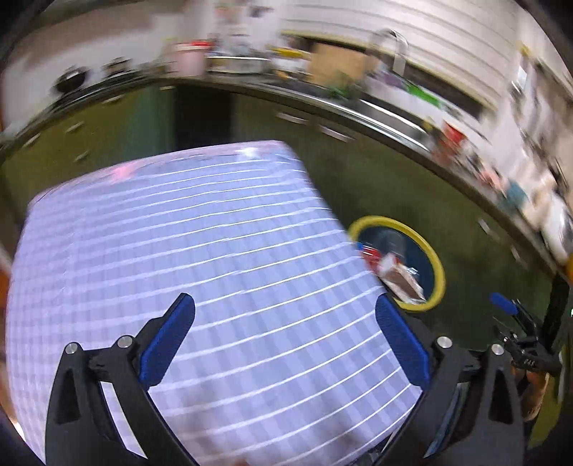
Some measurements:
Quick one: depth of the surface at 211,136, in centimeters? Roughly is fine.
Roughly 104 cm

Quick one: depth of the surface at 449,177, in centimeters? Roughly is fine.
Roughly 50 cm

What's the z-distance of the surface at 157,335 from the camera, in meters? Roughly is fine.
Roughly 0.07 m

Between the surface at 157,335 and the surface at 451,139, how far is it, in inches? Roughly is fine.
Roughly 45 in

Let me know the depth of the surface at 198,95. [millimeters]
Roughly 920 mm

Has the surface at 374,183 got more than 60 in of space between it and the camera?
No

